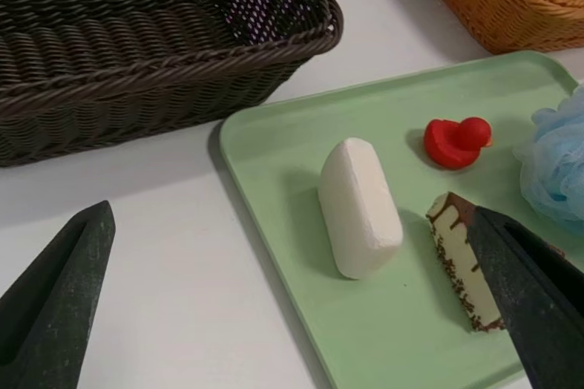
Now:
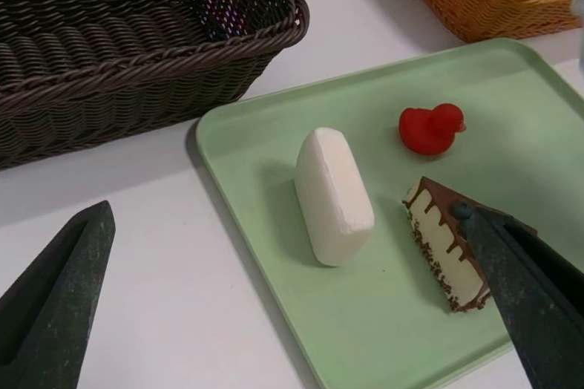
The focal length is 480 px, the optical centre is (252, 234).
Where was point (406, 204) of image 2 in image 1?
[430, 218]
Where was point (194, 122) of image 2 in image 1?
[216, 124]
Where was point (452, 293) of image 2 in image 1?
[474, 312]
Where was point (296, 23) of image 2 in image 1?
[329, 29]
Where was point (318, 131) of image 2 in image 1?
[348, 141]
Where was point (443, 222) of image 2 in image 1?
[469, 240]
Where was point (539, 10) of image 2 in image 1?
[569, 25]
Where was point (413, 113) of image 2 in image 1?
[440, 125]
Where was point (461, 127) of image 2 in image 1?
[487, 141]
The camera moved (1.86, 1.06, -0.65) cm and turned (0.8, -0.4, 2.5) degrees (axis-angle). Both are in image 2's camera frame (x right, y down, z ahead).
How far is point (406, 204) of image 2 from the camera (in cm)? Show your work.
Same point in image 1: (430, 218)
Lens distortion: small
Without the rotation = (430, 218) rotated by (-0.8, 0.4, -2.5) degrees = (433, 217)
Shift in x = 433 - 406 = 27 px
Pixels from centre = 433 - 252 = 181 px
Depth = (focal length · move right - pixels from centre · move ahead) / shift = (480 · 1.86 - 181 · (-0.65)) / 27 = (892.8 - (-117.65)) / 27 = 1010.45 / 27 = 37.4 cm
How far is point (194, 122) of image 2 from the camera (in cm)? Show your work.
Same point in image 1: (216, 124)
Lens distortion: small
Without the rotation = (216, 124) rotated by (-0.8, 0.4, -2.5) degrees = (215, 133)
Shift in x = 215 - 194 = 21 px
Pixels from centre = 215 - 252 = -37 px
Depth = (focal length · move right - pixels from centre · move ahead) / shift = (480 · 1.86 - (-37) · (-0.65)) / 21 = (892.8 - 24.05) / 21 = 868.75 / 21 = 41.4 cm
